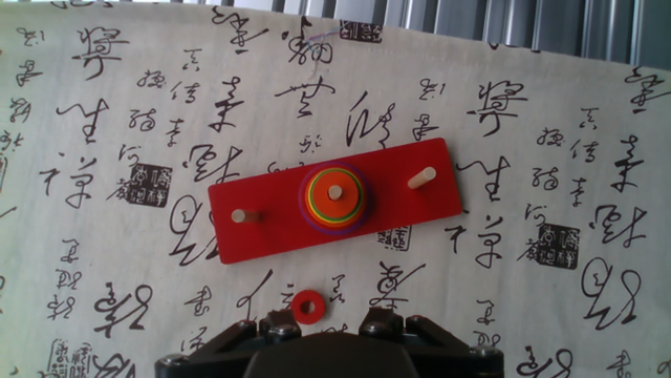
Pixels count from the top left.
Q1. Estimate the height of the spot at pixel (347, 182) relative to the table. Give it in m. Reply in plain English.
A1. Measured up from the table, the spot at pixel (347, 182) is at 0.055 m.

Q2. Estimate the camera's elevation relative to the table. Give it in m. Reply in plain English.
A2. The lens's height over the table is 0.352 m.

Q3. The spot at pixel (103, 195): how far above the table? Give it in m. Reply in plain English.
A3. Measured up from the table, the spot at pixel (103, 195) is at 0.000 m.

